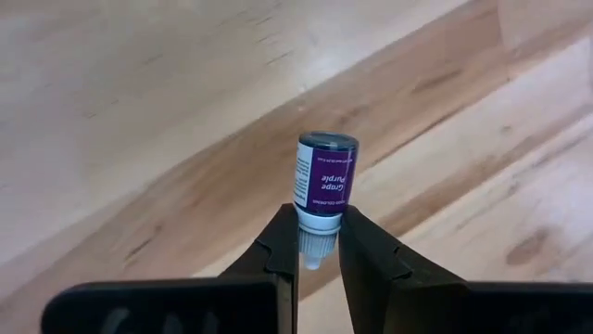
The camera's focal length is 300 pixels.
**If I'm looking through this camera, how far away is the point at (308, 127)? Round it.**
5 in.

**Determine whether the point at (487, 23) is located at a distance greater than 2 in from the camera. (Y/N)**
Y.

**Which of these is closer to the viewer: the point at (472, 107) or the point at (209, 49)?**
The point at (209, 49).

